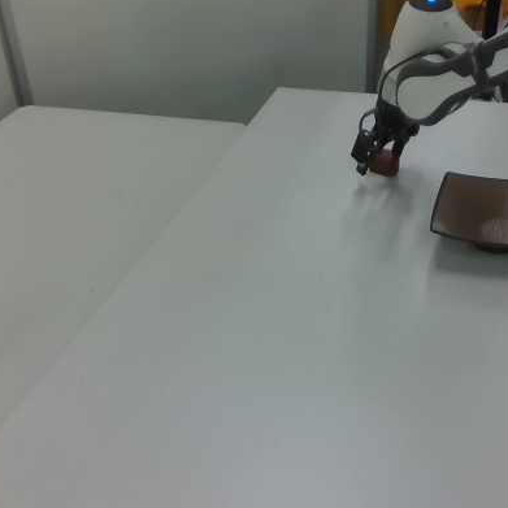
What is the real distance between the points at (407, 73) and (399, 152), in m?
0.329
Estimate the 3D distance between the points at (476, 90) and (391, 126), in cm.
26.7
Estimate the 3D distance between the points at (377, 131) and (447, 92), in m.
0.257
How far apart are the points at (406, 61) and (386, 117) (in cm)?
12.4
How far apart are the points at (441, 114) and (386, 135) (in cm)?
23.2
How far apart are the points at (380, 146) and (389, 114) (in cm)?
7.1
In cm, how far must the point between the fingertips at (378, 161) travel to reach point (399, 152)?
4.6
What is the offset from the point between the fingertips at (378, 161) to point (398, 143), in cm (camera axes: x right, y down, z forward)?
3.7, -3.5, -0.2
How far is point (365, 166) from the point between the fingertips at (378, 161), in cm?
5.3
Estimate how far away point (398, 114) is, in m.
1.395
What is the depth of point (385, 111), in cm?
140.3
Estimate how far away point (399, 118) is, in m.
1.402
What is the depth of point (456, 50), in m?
1.235
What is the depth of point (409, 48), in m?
1.284
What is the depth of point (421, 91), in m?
1.207
